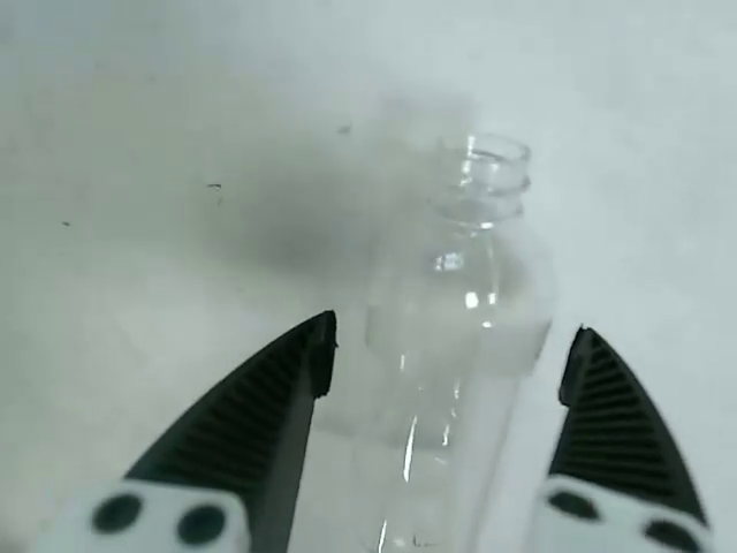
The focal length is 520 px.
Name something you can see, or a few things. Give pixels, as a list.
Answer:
- clear bottle (461, 311)

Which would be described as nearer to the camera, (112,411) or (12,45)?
(12,45)

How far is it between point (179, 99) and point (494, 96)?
0.243 feet

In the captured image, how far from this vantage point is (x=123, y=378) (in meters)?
0.169

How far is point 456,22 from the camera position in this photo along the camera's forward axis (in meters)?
0.111

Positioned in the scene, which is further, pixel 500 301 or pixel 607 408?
pixel 500 301

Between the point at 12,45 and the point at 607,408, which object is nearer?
the point at 607,408

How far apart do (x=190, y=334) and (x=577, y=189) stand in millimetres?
116

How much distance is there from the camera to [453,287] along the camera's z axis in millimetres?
141

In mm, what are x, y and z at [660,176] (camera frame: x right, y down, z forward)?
(66, -23, 122)

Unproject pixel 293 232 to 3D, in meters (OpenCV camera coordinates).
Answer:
(-0.023, -0.012, 0.138)

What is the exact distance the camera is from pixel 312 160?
128mm

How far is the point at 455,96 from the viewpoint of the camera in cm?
11.8

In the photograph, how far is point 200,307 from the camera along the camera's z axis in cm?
15.2

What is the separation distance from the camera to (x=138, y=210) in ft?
0.457

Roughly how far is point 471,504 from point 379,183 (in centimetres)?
12.2

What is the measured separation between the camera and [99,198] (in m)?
0.139

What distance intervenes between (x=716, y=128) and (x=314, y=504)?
6.75 inches
